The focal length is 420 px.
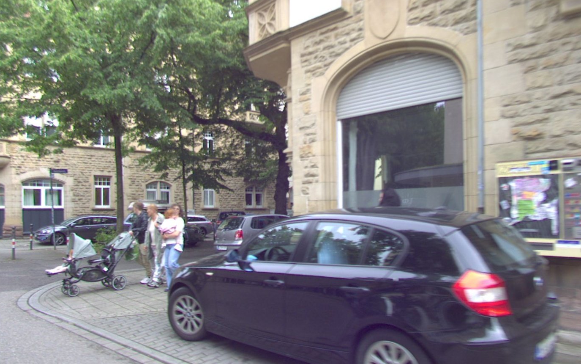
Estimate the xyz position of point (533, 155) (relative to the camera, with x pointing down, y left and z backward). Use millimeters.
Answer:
(-291, -2765, -4856)

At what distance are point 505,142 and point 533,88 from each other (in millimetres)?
641

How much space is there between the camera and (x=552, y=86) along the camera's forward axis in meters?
4.85

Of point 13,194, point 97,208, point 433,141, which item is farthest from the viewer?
point 97,208

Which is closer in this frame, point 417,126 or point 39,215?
point 417,126

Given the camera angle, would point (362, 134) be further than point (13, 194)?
No

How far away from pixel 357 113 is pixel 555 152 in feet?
10.1

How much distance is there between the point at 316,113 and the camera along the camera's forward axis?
737 centimetres

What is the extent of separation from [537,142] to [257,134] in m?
16.9

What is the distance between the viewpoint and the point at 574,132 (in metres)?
4.62

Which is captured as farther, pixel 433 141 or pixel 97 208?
pixel 97 208

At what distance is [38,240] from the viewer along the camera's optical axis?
20.6m

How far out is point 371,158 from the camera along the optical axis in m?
7.27

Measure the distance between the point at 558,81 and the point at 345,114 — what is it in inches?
126

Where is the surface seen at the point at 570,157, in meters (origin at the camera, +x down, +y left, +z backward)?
(-0.24, -2.87, -4.37)

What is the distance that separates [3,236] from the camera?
22.9 m

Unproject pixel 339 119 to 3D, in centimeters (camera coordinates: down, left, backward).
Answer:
(-104, -85, -735)

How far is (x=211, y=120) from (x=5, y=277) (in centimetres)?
1295

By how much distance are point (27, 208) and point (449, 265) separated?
2620cm

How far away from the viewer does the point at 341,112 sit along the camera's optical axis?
7.34 metres

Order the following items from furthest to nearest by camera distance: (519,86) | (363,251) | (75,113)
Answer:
(75,113)
(519,86)
(363,251)

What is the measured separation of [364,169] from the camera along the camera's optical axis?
740 cm

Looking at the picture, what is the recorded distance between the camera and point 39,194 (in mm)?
28822
